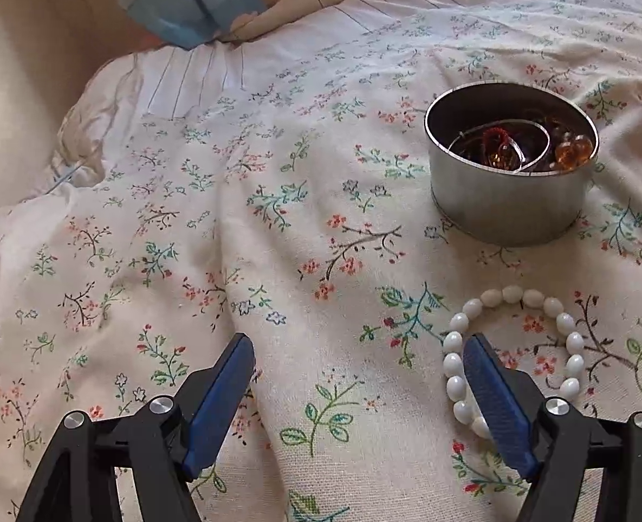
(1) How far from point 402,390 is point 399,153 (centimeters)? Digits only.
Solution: 16.0
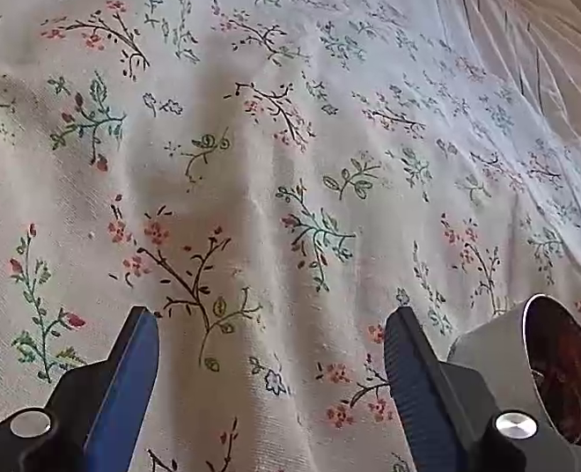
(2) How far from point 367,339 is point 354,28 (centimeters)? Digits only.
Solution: 28.7
